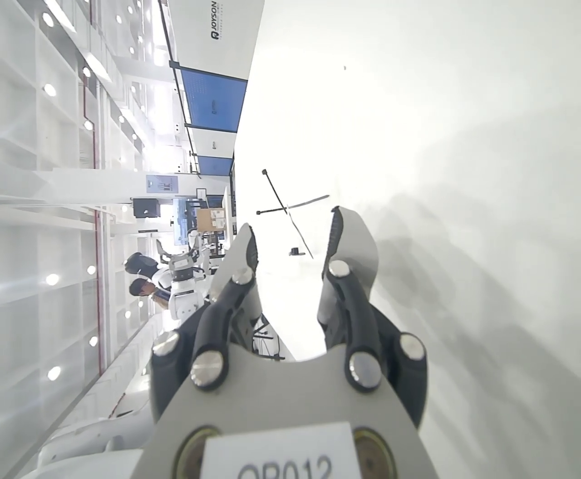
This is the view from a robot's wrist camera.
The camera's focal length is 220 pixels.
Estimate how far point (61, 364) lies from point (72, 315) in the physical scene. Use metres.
0.93 meters.

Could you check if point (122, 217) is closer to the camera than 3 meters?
No.

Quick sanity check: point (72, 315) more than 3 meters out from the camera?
Yes.

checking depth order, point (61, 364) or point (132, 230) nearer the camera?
Point (61, 364).

